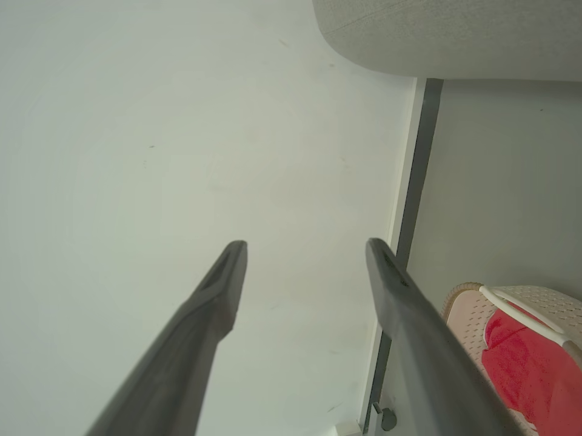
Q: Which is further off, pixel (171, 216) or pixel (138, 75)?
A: pixel (171, 216)
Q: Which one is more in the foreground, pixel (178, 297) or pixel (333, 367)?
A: pixel (178, 297)
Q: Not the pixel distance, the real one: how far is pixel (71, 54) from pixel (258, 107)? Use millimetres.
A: 287 millimeters
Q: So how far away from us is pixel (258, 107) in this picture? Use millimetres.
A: 556 millimeters
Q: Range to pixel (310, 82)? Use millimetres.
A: 560 millimeters
